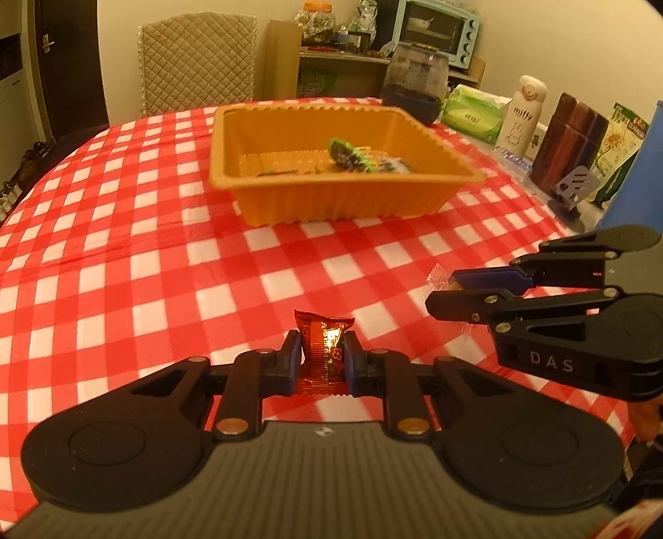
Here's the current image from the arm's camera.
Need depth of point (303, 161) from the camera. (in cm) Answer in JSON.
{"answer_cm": 39.0}

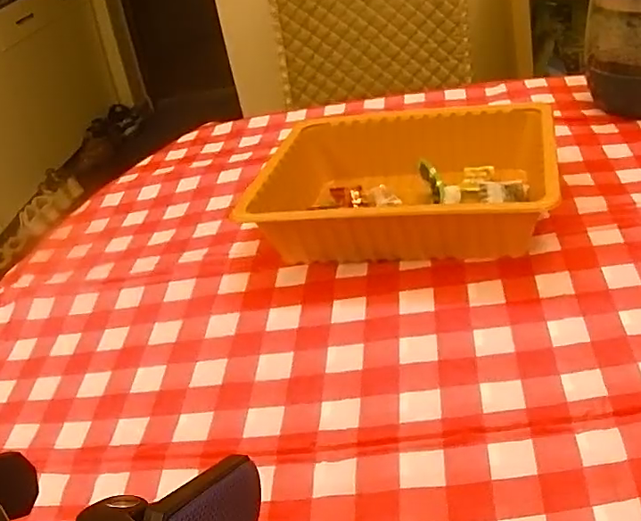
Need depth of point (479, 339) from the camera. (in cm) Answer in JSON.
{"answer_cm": 47.2}

